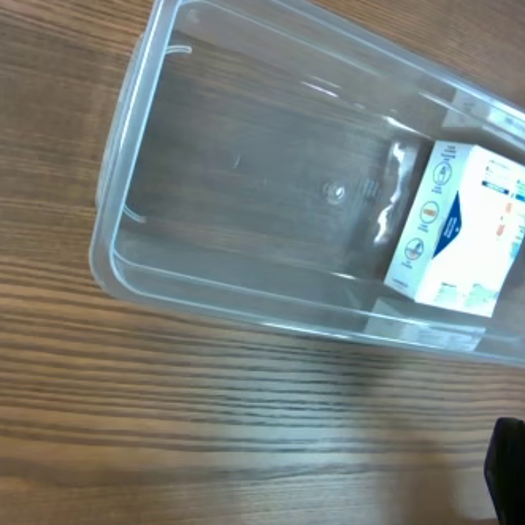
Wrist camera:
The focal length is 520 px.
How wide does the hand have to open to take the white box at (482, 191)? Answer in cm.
approx. 7.8cm

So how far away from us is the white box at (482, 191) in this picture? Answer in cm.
approx. 32.8cm

